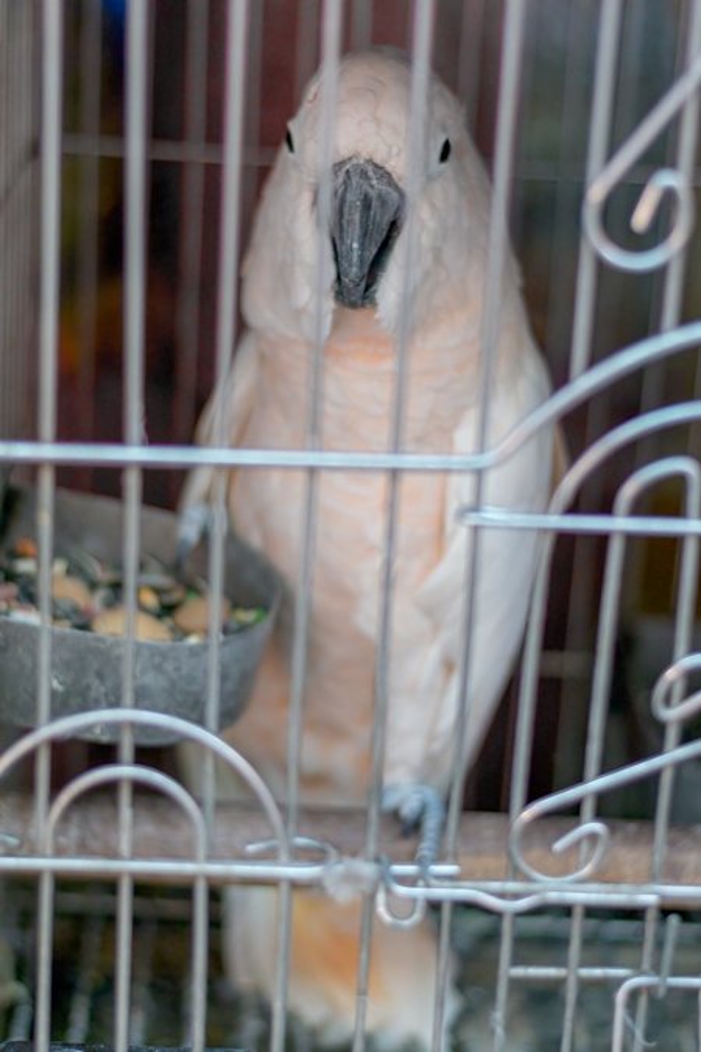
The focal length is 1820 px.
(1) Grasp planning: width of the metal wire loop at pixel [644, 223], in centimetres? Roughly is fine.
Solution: Around 3 centimetres across.
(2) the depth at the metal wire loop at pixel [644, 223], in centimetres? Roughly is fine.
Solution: Somewhere near 52 centimetres.
